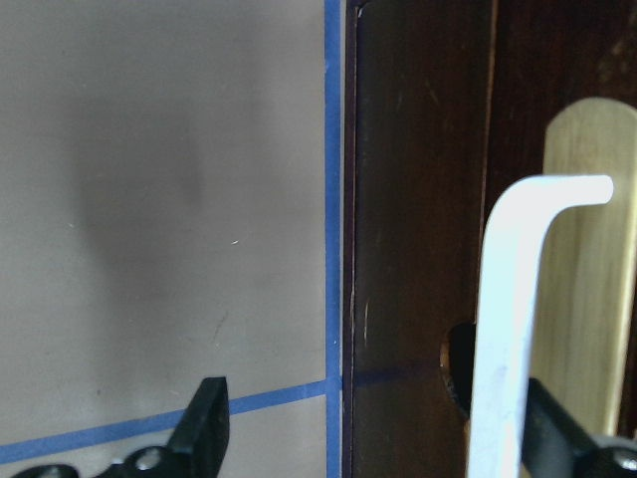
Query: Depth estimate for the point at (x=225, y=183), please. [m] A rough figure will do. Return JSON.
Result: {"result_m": 0.24}
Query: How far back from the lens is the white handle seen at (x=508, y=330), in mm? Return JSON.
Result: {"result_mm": 120}
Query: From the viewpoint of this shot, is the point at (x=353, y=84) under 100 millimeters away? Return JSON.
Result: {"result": false}
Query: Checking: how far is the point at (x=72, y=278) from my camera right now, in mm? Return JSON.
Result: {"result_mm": 223}
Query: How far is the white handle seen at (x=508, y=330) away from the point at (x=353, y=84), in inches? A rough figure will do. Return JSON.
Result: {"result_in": 7}
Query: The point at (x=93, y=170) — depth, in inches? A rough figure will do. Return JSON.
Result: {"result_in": 9}
